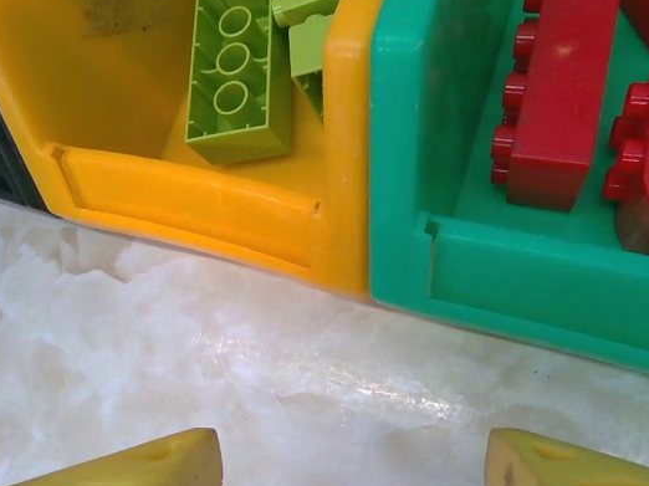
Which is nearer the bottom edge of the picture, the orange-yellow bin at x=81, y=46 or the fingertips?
the fingertips
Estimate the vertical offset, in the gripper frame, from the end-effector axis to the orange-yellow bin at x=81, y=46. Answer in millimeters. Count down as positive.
-69
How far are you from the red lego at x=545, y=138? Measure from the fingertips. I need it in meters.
0.088
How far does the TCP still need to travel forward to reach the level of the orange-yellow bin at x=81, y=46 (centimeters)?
10.4
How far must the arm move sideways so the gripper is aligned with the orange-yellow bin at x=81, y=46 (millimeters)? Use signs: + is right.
-87
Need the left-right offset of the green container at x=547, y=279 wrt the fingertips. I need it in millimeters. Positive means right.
43
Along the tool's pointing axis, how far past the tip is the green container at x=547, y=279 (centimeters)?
2.7
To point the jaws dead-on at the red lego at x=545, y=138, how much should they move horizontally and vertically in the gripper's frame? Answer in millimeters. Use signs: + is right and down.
48, -49
